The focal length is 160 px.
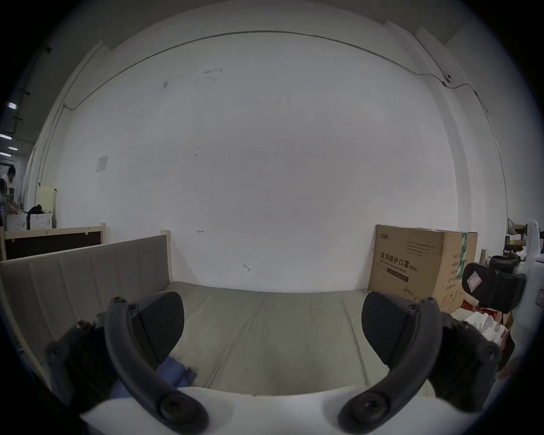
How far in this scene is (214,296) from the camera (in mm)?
884

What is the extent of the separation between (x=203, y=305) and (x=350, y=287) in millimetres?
996

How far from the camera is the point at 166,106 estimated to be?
1.012 meters

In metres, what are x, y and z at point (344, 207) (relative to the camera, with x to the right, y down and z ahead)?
(0.492, -0.074, 1.028)

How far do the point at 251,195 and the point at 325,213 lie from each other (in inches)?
19.59

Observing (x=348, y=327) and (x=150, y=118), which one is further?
(x=150, y=118)

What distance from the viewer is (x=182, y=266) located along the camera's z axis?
1030 millimetres

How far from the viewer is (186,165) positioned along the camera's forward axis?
1023 millimetres

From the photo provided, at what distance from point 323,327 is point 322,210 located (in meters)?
0.700

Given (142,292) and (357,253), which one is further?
(357,253)

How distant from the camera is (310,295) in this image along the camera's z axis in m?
0.980

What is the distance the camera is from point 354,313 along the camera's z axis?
0.715m

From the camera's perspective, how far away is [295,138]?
1016mm

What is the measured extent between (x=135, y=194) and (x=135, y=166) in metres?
0.253

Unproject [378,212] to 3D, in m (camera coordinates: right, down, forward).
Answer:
(0.776, -0.044, 1.023)

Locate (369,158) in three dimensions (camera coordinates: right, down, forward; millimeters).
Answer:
(724, -445, 1013)

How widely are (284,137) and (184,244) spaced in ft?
3.352

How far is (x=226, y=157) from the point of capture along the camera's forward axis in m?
1.022

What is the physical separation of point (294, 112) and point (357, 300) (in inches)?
54.02

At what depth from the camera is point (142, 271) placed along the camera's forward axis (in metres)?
0.688
